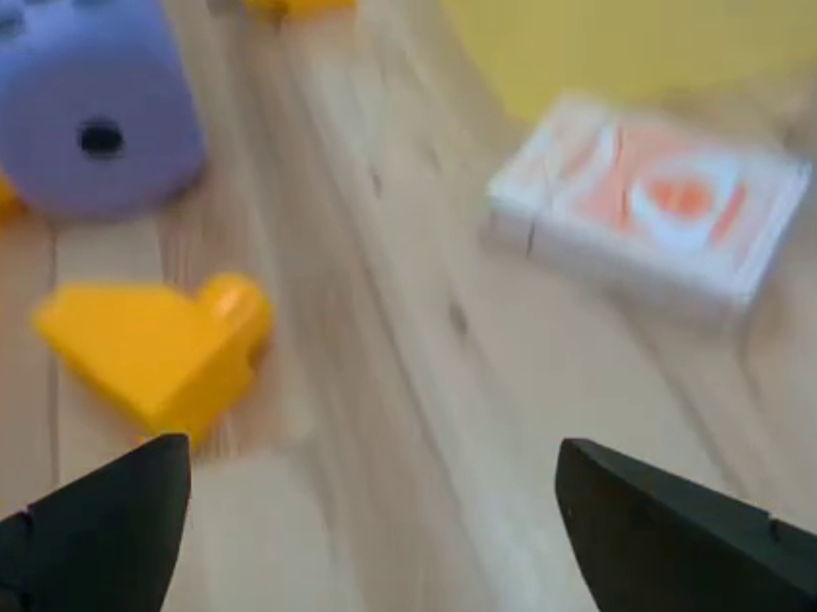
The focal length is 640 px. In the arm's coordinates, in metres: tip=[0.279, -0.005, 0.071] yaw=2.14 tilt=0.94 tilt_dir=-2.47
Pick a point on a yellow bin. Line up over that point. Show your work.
Yellow bin: at (624, 49)
Spot straight below the gripper: (393, 579)
Offset right in the picture ≈ 0.100 m
Offset up in the picture ≈ 0.184 m
Picture right, in the arm's axes = (cos(yaw), sin(yaw)) = (cos(2.14), sin(2.14)) = (-0.539, 0.842)
Picture up, in the arm's axes = (-sin(yaw), cos(yaw)) = (-0.842, -0.539)
Move = offset right · picture right + offset up · picture up = 0.100 · (-0.539, 0.842) + 0.184 · (-0.842, -0.539) = (-0.209, -0.015) m
Target = tip + move = (0.279, -0.005) + (-0.209, -0.015) = (0.070, -0.020) m
Distance to move = √((-0.209)² + (-0.015)²) = 0.210 m
Lined up already (within 0.02 m)? 0.210 ≥ 0.02, so no
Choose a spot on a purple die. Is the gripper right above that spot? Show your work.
Purple die: at (63, 65)
Spot straight below the gripper: (393, 579)
Offset right in the picture ≈ -0.100 m
Offset up in the picture ≈ 0.154 m
Picture right, in the arm's axes = (cos(yaw), sin(yaw)) = (cos(2.14), sin(2.14)) = (-0.539, 0.842)
Picture up, in the arm's axes = (-sin(yaw), cos(yaw)) = (-0.842, -0.539)
Move = offset right · picture right + offset up · picture up = -0.100 · (-0.539, 0.842) + 0.154 · (-0.842, -0.539) = (-0.076, -0.167) m
Target = tip + move = (0.279, -0.005) + (-0.076, -0.167) = (0.203, -0.172) m
Distance to move = √((-0.076)² + (-0.167)²) = 0.183 m
Lined up (within 0.02 m)? 0.183 ≥ 0.02, so no
